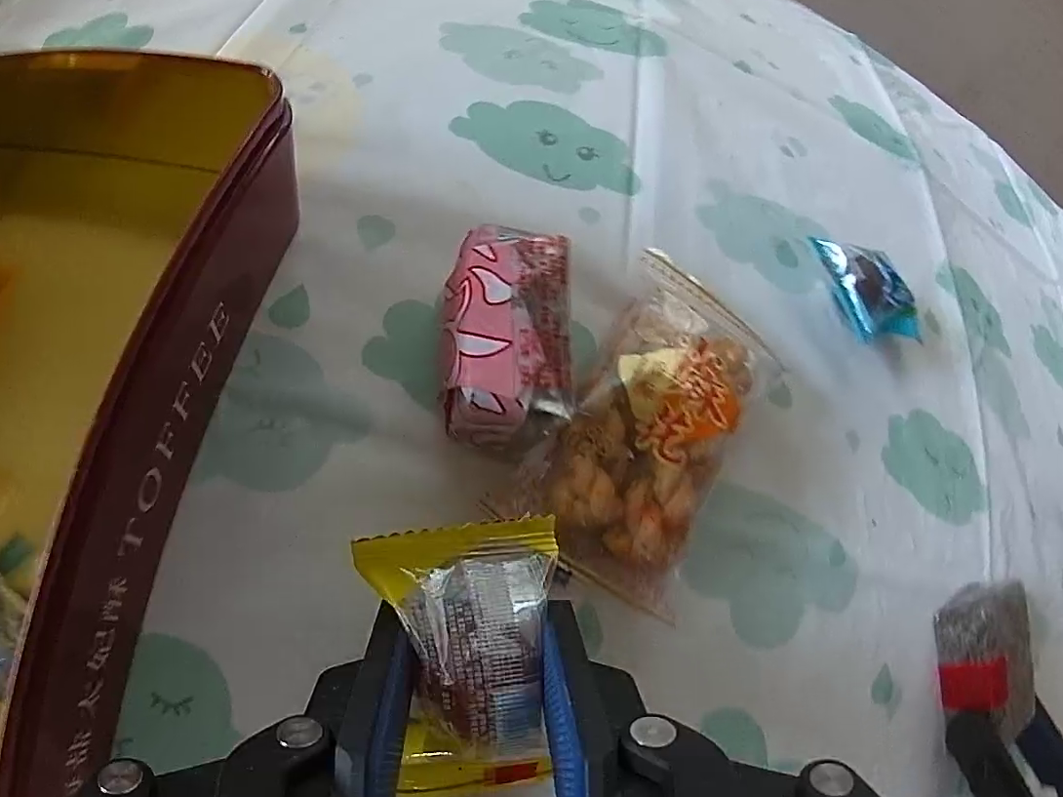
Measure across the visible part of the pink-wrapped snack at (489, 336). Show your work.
Actual span ≈ 2.9 cm
Endpoints: (441, 338), (570, 333)
Apparent span = √((570 - 441)² + (338 - 333)²) = 129 px
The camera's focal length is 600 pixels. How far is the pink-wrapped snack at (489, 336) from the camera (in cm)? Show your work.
Depth = focal length · actual span / apparent span = 600 · 2.9 / 129 = 13.5 cm
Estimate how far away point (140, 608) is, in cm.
12.3
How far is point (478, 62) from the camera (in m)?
0.199
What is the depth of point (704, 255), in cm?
18.8
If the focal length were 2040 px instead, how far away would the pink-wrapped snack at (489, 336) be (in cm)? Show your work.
Depth = focal length · actual span / apparent span = 2040 · 2.9 / 129 = 45.9 cm
